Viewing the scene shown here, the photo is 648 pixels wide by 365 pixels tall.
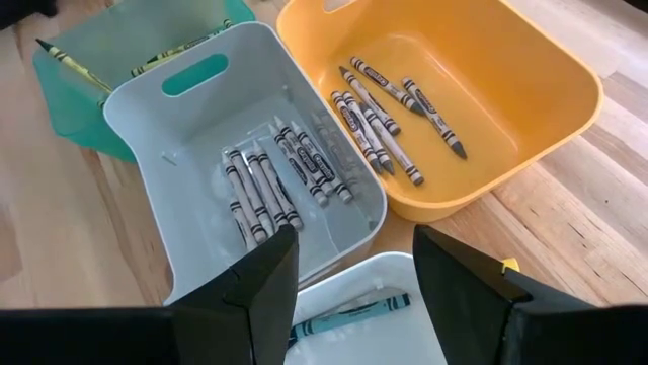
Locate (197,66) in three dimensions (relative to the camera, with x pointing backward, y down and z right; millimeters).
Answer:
(-260, -92, -105)

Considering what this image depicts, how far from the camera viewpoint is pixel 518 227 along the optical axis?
0.792ft

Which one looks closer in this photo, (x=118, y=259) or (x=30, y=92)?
(x=118, y=259)

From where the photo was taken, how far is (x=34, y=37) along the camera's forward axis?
41.5cm

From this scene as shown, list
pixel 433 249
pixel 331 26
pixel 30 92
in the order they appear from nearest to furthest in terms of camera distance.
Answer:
1. pixel 433 249
2. pixel 331 26
3. pixel 30 92

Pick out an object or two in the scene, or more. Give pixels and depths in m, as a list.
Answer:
- teal crayon (348,314): 0.224 m

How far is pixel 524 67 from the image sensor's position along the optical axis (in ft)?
0.752

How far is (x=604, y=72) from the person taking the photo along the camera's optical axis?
28.1 centimetres

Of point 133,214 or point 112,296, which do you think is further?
point 133,214

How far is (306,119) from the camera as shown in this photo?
0.285 metres

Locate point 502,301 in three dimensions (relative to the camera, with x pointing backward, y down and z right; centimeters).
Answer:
(-6.1, 2.2, 3.2)

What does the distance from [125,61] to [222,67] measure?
0.515 feet

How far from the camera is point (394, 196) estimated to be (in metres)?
0.182

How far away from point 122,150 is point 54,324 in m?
0.309

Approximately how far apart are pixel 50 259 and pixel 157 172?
0.138m

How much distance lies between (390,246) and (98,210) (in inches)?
10.42

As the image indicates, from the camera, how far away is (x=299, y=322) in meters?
0.223

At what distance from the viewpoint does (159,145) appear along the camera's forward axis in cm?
27.9
